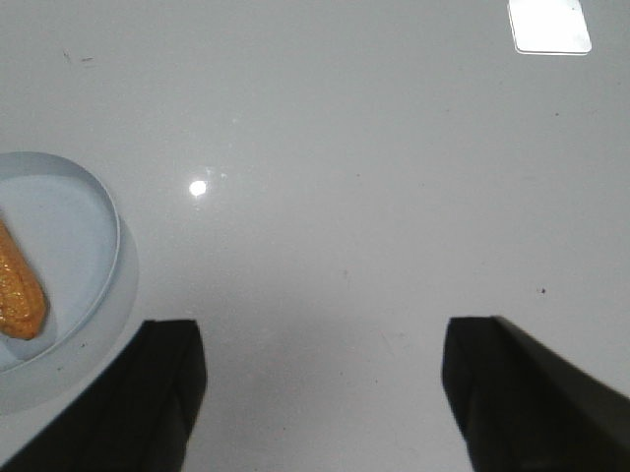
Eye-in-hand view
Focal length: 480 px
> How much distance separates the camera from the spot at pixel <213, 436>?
32.6 cm
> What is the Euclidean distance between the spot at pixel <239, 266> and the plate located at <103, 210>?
12.4 cm
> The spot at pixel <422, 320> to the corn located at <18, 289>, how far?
28.7 cm
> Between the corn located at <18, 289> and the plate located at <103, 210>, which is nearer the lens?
The corn
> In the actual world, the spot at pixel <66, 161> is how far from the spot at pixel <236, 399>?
23.8 cm
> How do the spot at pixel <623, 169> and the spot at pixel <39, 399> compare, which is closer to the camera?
The spot at pixel <39, 399>
